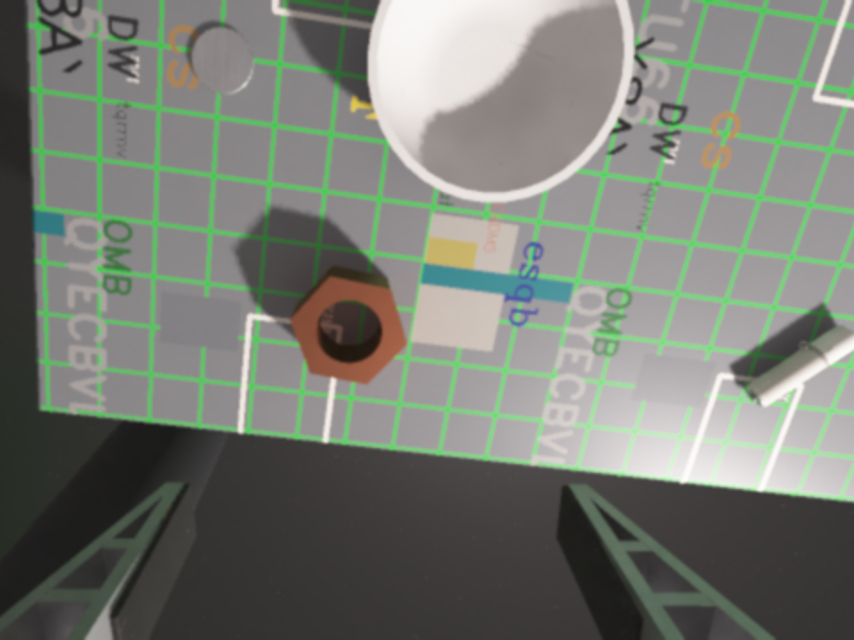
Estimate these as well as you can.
Give me the in-plane correction for aiming the gripper at point column 847, row 6. [meters] Leave out the unit. Positive means right and down.
Answer: +0.167, -0.116
If I want the fingers aimed exactly at the bowl @ column 499, row 89, how do I shift them without going forward, in meters? Leave out the unit. Count right and down as positive.
Answer: +0.044, -0.088
Is 0.07 metres more than the distance from the fingertips to the nut @ column 340, row 354? Answer yes or no.
Answer: no
What tool-frame translation puts the tip on the coin @ column 223, row 61, in meters? Leave out the unit. Positive means right and down and forward.
Answer: -0.054, -0.098, +0.120
Give the distance from the end effector fingertips to the battery @ column 801, row 365. [meters] Leave out the unit.
Answer: 0.211
How far is the fingertip position from point column 641, row 134, in meters? Leave out the unit.
Answer: 0.177
How far should the end effector advance along its axis to be level with point column 847, row 6, in meters? Leave out the unit.
Answer: 0.129
How much up-down offset separates point column 376, row 205 from the TCP's approach line in the tool frame, in meters? Leave out the unit. Use signs: + is down.
Answer: -0.047
